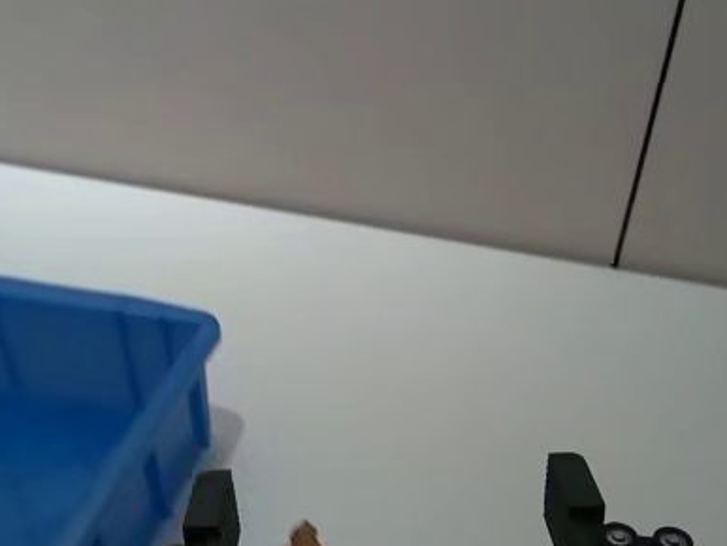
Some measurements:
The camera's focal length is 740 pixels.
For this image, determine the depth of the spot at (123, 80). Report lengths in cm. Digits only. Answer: 59.2
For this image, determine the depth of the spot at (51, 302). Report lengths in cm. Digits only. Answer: 37.1
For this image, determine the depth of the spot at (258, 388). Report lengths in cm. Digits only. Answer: 42.5
